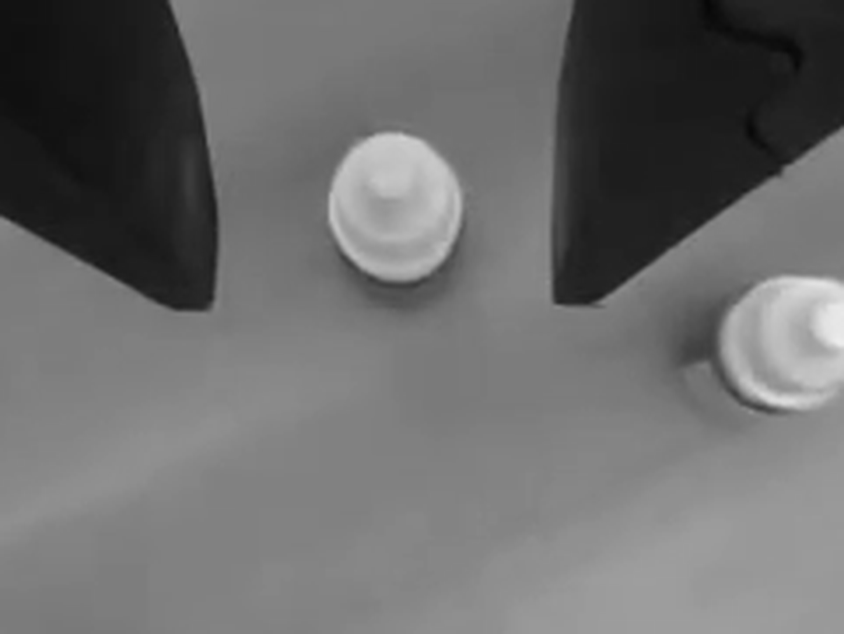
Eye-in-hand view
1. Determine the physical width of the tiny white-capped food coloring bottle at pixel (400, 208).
About 17mm across.
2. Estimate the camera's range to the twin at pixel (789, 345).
It's roughly 142mm from the lens.
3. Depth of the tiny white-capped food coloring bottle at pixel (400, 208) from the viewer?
The camera is 141mm from the tiny white-capped food coloring bottle at pixel (400, 208).
